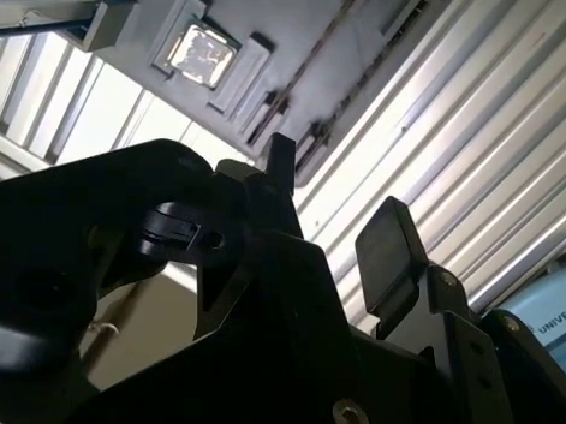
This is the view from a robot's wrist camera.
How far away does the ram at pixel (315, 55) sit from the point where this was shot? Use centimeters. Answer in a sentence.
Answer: The z-distance from the camera to the ram at pixel (315, 55) is 30.4cm.
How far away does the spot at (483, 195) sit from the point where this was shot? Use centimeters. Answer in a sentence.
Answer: The z-distance from the camera to the spot at (483, 195) is 34.1cm.
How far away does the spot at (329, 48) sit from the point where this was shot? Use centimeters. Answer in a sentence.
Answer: The z-distance from the camera to the spot at (329, 48) is 30.1cm.
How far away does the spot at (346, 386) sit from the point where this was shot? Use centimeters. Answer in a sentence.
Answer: The z-distance from the camera to the spot at (346, 386) is 6.7cm.
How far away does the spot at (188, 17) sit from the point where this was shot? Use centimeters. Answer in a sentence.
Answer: The z-distance from the camera to the spot at (188, 17) is 29.7cm.
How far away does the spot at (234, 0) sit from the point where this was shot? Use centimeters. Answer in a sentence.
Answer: The z-distance from the camera to the spot at (234, 0) is 29.7cm.
